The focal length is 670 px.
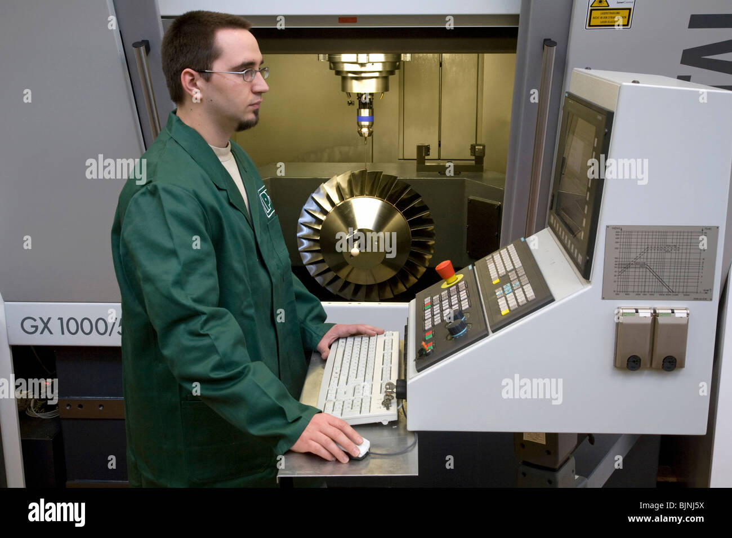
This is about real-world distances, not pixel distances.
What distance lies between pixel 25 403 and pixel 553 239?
202cm

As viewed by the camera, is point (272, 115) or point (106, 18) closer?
point (106, 18)

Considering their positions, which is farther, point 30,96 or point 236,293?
point 30,96

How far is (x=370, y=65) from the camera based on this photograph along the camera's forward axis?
2.24 m

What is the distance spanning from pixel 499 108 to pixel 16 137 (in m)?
1.61

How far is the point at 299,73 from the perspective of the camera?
8.59ft

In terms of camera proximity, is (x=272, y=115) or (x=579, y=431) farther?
(x=272, y=115)

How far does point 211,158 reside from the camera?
1.29 metres

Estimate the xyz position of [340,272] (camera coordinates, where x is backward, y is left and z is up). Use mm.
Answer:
(-2416, 90, -12)

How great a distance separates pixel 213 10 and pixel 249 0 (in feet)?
0.37

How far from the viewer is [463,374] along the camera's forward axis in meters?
1.15

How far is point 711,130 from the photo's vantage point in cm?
104

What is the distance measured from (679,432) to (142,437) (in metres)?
1.03

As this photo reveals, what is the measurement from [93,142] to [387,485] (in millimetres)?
1347

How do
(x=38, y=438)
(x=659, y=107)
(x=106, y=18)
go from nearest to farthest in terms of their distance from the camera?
(x=659, y=107) < (x=106, y=18) < (x=38, y=438)

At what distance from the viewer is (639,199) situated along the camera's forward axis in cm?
108

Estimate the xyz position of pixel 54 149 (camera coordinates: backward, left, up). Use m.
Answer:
(-2.06, 0.95, 0.36)

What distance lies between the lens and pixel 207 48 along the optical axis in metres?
1.27

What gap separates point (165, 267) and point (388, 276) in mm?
1363

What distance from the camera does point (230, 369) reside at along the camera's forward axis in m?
1.14

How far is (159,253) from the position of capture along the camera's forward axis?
113 cm

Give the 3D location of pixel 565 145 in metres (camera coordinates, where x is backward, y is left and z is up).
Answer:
(-1.38, -0.41, 0.25)

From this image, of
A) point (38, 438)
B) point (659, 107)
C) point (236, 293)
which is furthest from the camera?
point (38, 438)
